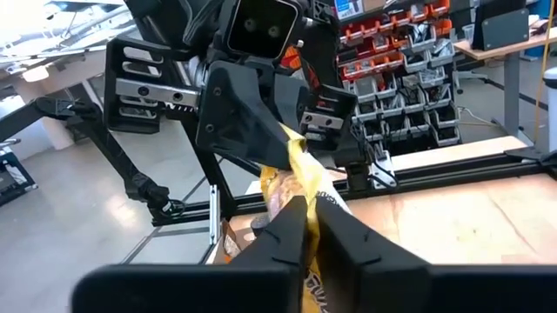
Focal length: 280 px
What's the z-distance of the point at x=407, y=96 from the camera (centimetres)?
210.3 cm

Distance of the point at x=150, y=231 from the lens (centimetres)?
262.0 cm

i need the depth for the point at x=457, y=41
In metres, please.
2.056 m

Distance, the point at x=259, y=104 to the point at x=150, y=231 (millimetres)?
2819 mm

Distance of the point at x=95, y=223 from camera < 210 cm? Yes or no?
No

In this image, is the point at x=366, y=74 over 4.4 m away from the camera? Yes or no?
No

